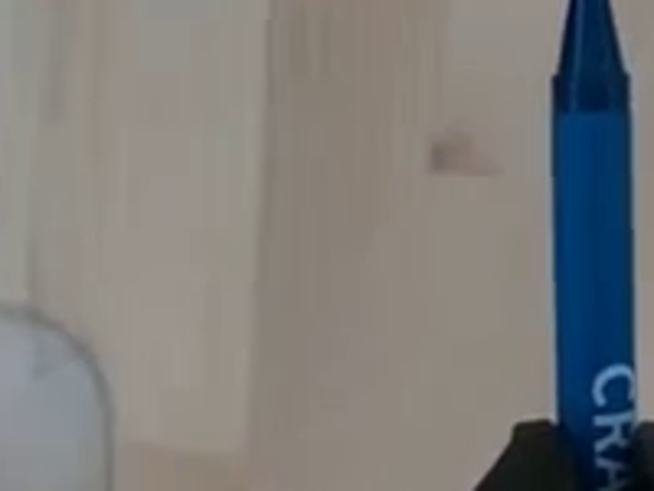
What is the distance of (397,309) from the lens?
29.8 centimetres

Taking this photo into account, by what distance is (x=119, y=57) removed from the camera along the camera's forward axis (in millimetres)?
305

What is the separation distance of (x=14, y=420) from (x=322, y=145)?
13.6 cm

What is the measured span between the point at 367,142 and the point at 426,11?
0.04 metres

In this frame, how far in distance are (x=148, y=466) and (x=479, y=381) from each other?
10.9 cm

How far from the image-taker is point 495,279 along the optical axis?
0.29 meters

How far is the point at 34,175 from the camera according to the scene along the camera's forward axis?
323 millimetres

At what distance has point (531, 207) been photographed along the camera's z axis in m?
0.28

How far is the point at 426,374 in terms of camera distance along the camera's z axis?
0.986 ft

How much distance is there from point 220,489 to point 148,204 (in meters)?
0.09

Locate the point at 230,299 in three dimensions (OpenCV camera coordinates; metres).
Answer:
(-0.026, 0.016, 0.314)

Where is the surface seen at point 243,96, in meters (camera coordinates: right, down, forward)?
(-0.021, -0.040, 0.296)

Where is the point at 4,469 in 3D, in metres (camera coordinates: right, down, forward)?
(-0.100, 0.071, 0.353)

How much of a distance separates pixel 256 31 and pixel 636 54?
3.95 inches

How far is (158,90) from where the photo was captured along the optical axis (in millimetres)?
304

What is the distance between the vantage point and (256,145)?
0.30 meters

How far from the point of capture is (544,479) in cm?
8.6
